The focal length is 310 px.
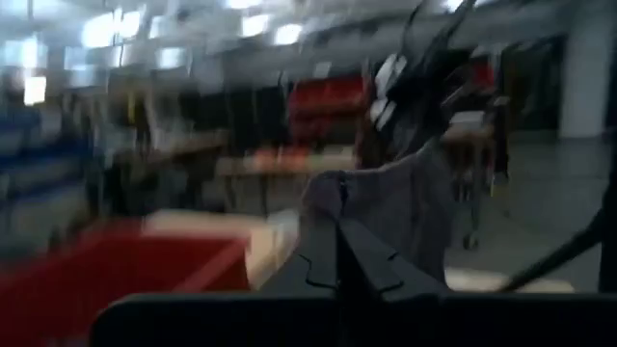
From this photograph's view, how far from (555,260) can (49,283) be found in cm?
102.8

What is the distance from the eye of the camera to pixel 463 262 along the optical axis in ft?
8.00

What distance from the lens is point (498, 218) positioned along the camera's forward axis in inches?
122.02

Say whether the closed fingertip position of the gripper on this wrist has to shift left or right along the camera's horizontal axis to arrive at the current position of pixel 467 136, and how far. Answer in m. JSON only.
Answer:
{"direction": "right", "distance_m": 1.210}

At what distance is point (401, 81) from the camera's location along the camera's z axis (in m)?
0.51

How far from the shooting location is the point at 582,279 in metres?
2.10

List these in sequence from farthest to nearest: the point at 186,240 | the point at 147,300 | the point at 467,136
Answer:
the point at 467,136 → the point at 186,240 → the point at 147,300

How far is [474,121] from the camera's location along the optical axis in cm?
241.4

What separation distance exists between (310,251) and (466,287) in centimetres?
85.9

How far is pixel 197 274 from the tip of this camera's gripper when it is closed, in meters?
0.72

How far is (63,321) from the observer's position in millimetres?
669

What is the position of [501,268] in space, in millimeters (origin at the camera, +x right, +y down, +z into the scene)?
(1423, 687, 2308)

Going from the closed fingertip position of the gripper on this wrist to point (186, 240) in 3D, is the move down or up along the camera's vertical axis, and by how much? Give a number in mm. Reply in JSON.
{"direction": "down", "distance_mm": 132}

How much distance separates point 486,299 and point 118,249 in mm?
932

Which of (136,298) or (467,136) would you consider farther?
(467,136)

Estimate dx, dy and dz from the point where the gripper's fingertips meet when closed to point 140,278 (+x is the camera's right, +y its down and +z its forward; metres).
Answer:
(-0.449, 0.242, 0.686)

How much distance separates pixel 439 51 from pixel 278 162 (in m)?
2.63

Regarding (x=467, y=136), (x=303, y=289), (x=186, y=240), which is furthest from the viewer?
(x=467, y=136)

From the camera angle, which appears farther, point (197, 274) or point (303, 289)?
point (197, 274)

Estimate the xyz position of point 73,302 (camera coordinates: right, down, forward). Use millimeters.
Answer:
(-531, 281, 690)

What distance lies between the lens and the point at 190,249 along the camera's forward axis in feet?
2.41

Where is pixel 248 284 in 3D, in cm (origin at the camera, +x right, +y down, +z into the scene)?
(-13.2, 22.7, 65.2)

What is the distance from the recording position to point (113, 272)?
77.7cm

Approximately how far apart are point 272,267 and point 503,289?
608 millimetres

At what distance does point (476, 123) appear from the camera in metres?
2.41

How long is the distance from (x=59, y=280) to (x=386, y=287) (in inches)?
33.51
